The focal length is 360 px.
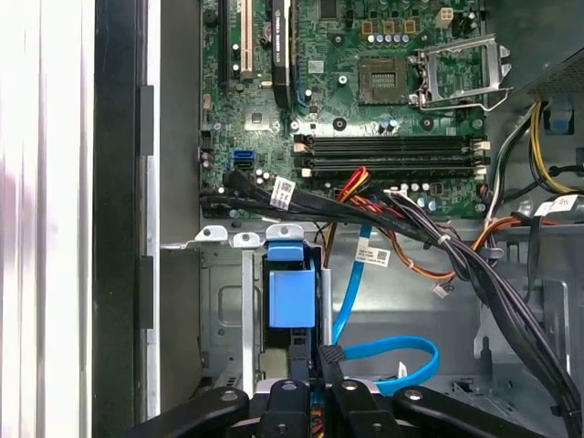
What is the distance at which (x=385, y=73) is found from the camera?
312mm

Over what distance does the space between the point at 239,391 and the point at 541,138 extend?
340mm

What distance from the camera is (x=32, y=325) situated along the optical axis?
330 millimetres

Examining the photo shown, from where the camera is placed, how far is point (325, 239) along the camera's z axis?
261 mm

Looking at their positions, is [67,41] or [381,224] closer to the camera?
[381,224]

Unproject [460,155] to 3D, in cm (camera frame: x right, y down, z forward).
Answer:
(14.1, -5.6, 29.8)

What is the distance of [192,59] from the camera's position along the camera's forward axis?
287mm

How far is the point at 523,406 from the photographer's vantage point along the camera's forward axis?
0.876 feet

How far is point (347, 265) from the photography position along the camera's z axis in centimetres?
32.1

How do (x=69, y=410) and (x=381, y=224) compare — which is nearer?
(x=381, y=224)

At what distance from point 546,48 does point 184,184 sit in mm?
262

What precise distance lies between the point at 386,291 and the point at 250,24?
0.849 feet

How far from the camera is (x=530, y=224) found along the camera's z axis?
0.789 ft

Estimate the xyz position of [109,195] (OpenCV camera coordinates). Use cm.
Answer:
(-7.7, -1.2, 15.4)

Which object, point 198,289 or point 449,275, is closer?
point 449,275

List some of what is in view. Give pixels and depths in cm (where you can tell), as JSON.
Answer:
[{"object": "bright blue disk handle", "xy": [289, 297], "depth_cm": 16.8}, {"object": "green motherboard", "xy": [365, 99], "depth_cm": 31.1}, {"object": "light-blue flat cable", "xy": [391, 343]}]

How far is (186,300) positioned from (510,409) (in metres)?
0.263

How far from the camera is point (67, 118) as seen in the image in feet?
1.100
